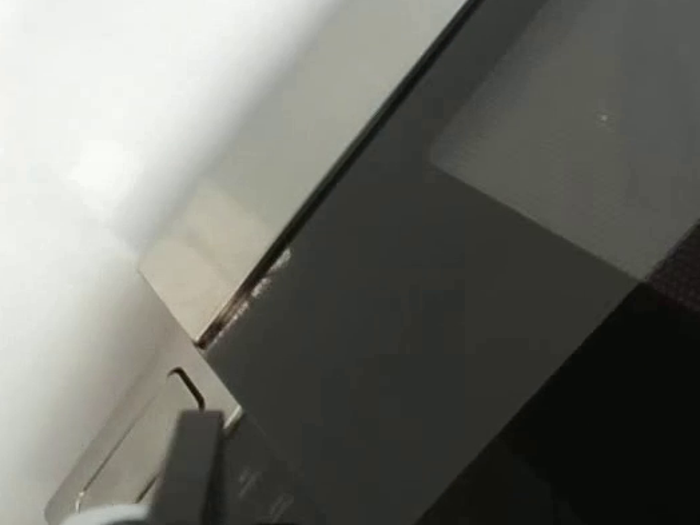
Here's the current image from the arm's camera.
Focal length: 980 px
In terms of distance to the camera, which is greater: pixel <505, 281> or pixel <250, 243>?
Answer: Pixel <250, 243>
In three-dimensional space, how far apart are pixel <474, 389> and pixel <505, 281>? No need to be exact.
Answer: 29mm
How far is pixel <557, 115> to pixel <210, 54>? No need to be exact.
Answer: 147mm
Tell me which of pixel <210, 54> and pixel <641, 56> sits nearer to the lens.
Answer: Pixel <641, 56>
